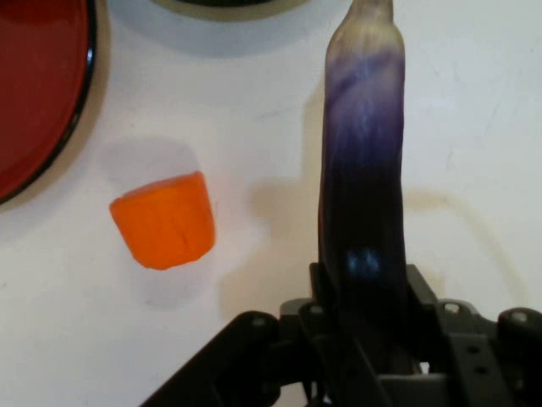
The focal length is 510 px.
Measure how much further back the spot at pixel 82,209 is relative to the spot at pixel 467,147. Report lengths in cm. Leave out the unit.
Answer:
4.9
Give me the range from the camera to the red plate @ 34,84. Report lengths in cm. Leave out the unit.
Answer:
34.8
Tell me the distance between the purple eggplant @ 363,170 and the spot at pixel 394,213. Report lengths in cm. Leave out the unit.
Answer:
1.6
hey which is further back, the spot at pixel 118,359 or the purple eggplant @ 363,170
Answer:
spot at pixel 118,359
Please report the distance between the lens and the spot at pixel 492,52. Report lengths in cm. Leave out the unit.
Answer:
30.5
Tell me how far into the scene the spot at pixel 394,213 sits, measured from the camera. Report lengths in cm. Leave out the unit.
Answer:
15.7
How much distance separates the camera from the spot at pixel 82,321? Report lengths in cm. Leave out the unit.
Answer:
37.2
